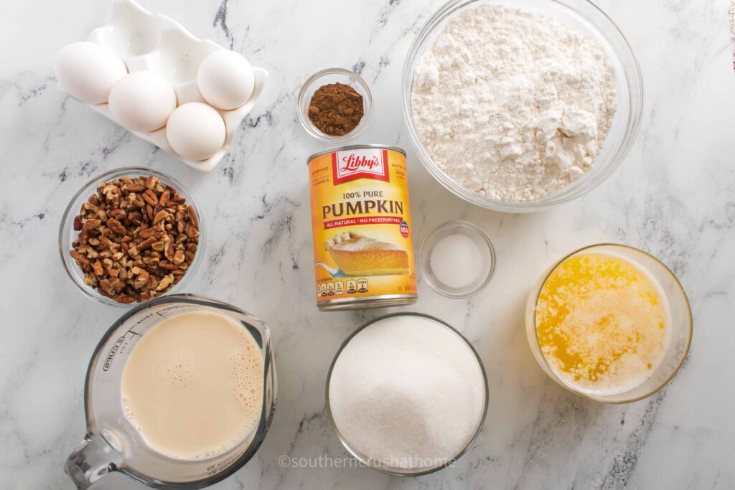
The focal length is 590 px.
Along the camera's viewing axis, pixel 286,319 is 47.9 centimetres out.
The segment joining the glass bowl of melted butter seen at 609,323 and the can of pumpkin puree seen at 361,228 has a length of 19.2 centimetres.
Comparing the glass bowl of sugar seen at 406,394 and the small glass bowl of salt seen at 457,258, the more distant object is the small glass bowl of salt.
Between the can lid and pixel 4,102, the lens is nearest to the can lid.
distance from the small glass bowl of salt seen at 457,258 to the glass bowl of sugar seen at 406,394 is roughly 12.3 centimetres
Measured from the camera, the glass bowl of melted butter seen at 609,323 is 42.4 centimetres away.
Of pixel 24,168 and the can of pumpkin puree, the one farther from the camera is pixel 24,168.
